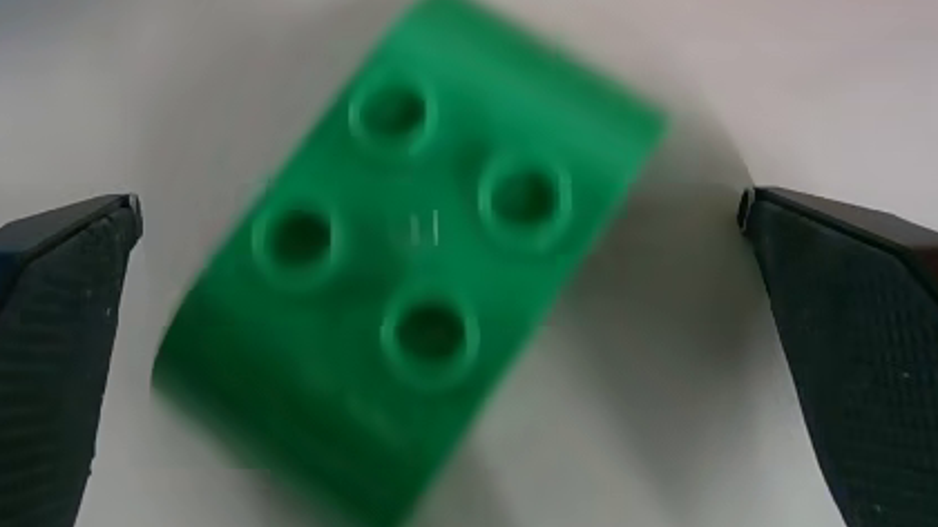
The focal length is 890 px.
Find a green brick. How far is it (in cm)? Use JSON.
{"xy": [416, 260], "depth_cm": 9.2}
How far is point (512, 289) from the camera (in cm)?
9.1
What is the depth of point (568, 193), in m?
0.094
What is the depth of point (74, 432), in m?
0.082
